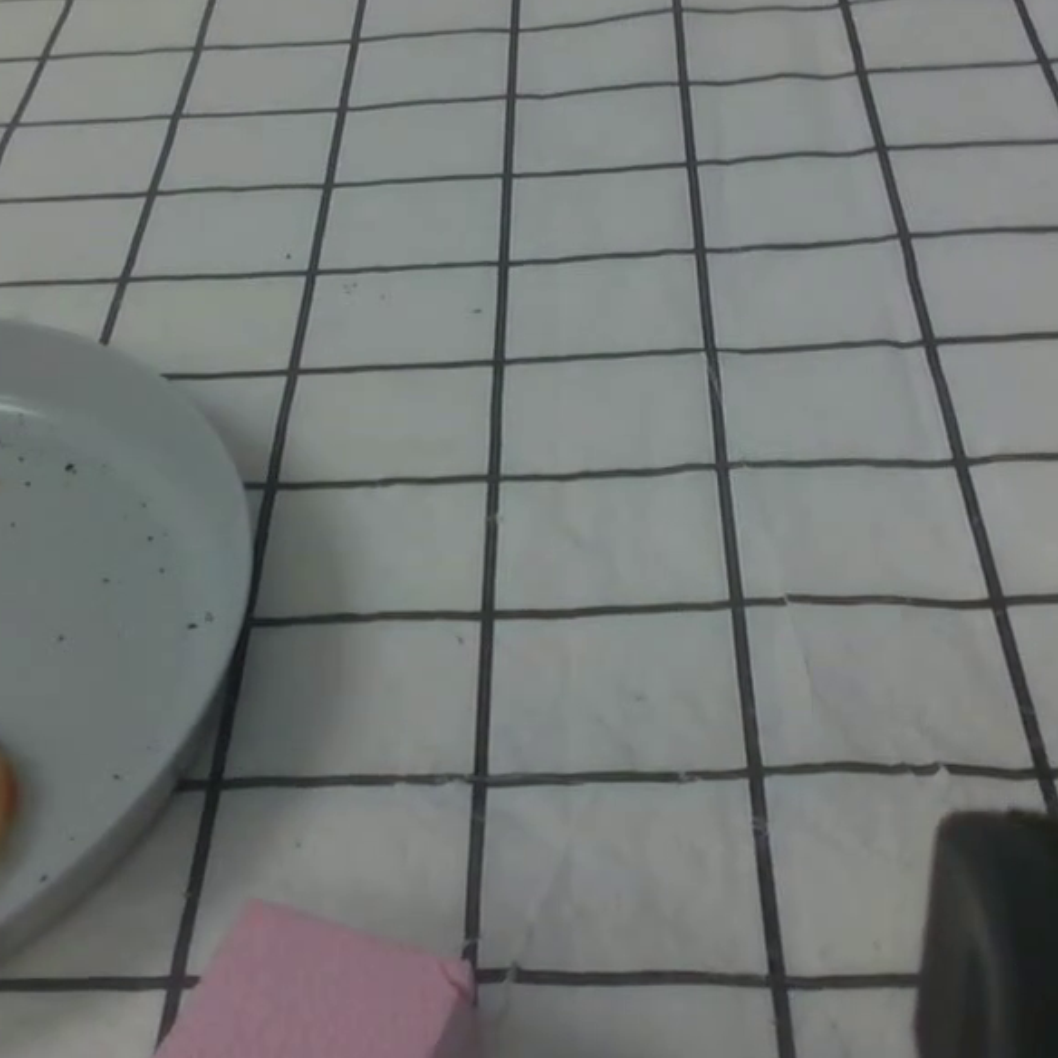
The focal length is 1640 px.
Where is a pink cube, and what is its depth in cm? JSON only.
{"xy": [317, 1053], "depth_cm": 21.6}
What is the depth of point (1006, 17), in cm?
46.2
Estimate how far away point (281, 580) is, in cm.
32.9
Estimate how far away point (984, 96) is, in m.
0.434
